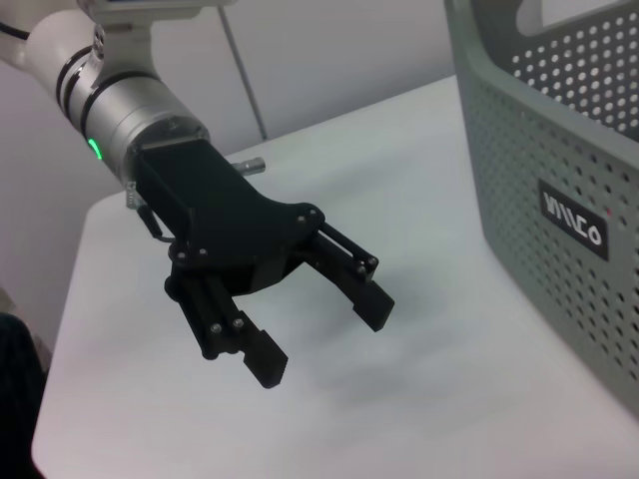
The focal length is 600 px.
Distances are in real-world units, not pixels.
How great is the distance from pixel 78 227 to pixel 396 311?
517mm

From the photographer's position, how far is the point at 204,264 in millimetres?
281

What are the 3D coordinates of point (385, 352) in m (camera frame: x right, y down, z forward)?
(0.039, 0.072, 0.391)

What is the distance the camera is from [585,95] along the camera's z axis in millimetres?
451

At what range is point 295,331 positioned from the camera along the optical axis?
0.43 m

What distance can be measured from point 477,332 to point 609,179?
0.531ft

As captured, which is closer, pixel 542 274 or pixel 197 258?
pixel 197 258

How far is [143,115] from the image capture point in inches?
13.17

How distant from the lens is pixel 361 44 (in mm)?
730

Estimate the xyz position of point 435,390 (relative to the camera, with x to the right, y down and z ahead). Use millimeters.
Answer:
(65, 87, 356)

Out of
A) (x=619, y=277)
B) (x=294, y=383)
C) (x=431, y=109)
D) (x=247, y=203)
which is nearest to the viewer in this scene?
(x=619, y=277)

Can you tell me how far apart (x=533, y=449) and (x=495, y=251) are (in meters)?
0.15

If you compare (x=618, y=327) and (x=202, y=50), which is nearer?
(x=618, y=327)

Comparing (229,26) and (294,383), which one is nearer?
(294,383)

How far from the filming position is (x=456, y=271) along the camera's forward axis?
437mm

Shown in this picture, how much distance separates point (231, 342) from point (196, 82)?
507 mm

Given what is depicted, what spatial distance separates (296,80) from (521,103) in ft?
1.61

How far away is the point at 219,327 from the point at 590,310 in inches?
7.09

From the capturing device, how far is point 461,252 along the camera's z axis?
17.83 inches

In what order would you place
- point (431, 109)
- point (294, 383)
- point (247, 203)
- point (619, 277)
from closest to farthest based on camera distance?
point (619, 277)
point (247, 203)
point (294, 383)
point (431, 109)

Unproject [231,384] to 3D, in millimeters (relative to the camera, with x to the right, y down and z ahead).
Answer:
(-64, 96, 408)

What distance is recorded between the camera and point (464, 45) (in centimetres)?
33.2

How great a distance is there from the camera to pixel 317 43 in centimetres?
71.9
